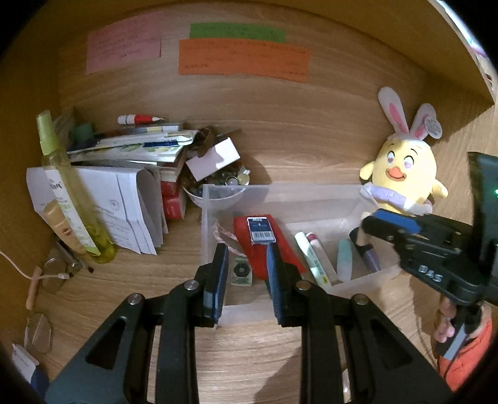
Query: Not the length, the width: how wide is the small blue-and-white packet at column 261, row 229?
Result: Around 1.2 inches
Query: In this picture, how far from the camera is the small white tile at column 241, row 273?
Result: Around 8.5 inches
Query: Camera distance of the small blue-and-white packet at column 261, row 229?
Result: Around 9.1 inches
